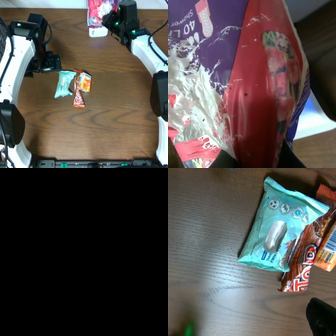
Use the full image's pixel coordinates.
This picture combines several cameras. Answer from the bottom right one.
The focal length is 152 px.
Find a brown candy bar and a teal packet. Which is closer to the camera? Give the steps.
Brown candy bar: at (303, 263), depth ≈ 22.1 cm
Teal packet: at (279, 227), depth ≈ 18.8 cm
Compare the depths: 18.8 < 22.1
Closer to the camera: teal packet
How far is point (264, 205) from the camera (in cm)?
19.1
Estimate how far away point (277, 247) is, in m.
0.197
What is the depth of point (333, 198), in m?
0.194
